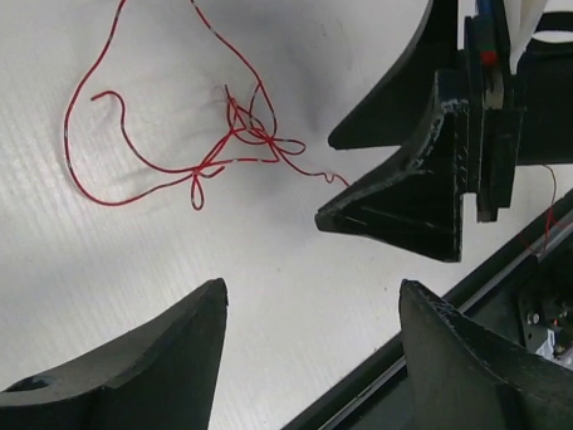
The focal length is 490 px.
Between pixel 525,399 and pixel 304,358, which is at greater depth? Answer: Pixel 304,358.
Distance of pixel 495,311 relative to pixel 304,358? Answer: ~23.2cm.
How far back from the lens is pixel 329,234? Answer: ~34.0cm.
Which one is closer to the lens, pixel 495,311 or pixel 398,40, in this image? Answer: Pixel 398,40.
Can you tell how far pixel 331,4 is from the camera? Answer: ~33.0cm.
